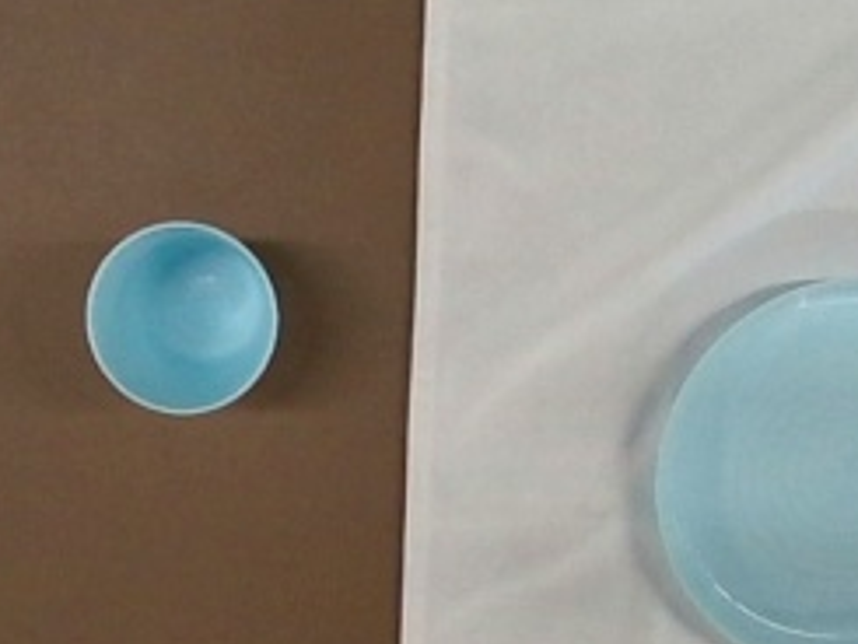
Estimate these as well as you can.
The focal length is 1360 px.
If we moved the blue cup instead of the camera, which way sideways would it need to go to be horizontally centred in the photo?

right

Is the blue cup thinner than 3.6 cm in width?

nope

